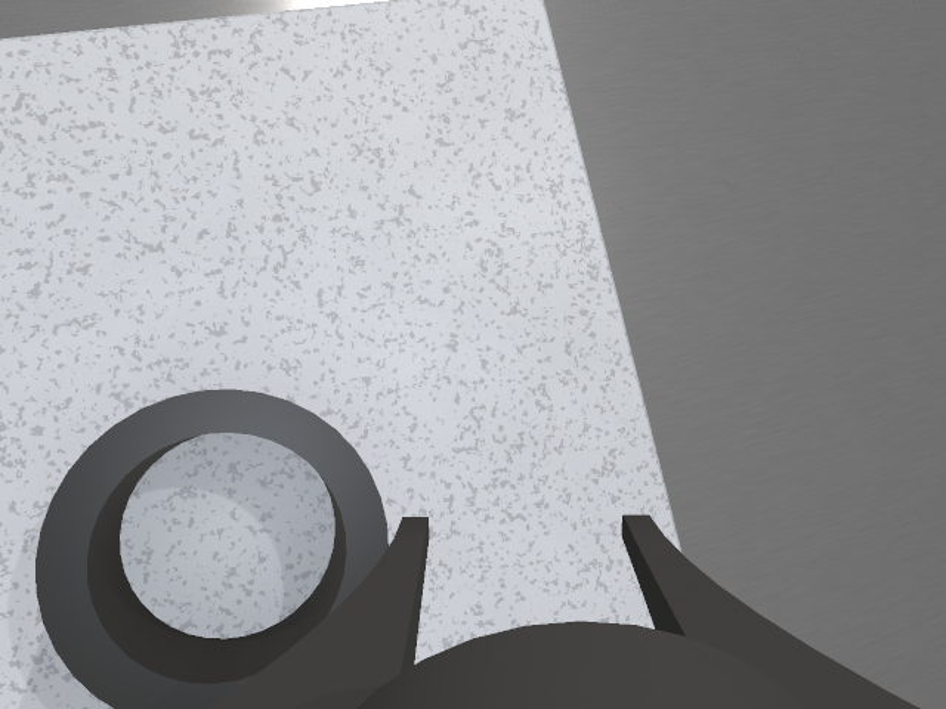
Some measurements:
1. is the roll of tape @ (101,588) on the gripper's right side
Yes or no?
No
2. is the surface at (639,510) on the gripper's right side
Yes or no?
Yes
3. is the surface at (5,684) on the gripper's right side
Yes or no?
No
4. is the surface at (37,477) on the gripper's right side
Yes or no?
No
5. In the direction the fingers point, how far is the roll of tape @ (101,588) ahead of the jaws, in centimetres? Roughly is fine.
~5 cm
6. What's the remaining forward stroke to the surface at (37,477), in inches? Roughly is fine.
~3 in
